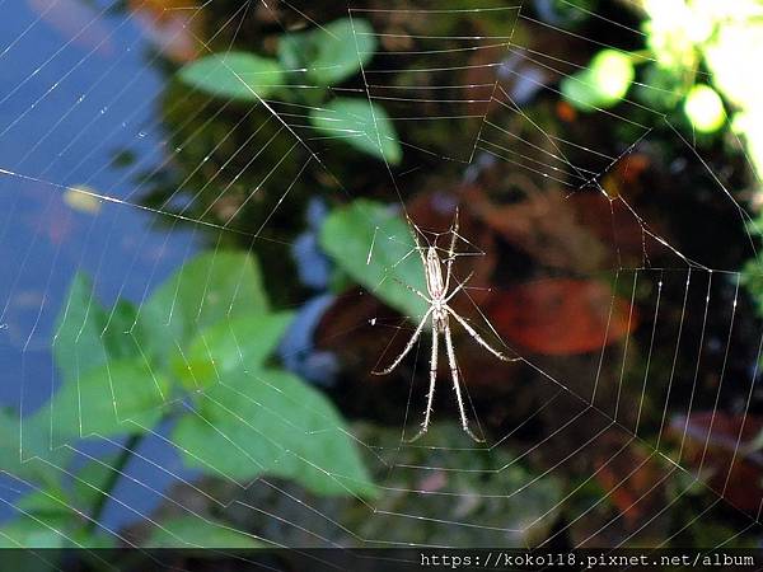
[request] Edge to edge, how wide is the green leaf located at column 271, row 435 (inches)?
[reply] 1.3 inches
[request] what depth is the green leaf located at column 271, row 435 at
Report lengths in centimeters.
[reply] 41.2 centimeters
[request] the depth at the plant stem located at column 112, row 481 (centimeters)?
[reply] 41.4 centimeters
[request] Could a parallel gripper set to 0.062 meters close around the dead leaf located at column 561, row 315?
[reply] yes
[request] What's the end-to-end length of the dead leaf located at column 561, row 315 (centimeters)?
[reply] 5.0 centimeters
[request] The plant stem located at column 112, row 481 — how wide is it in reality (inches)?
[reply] 0.1 inches
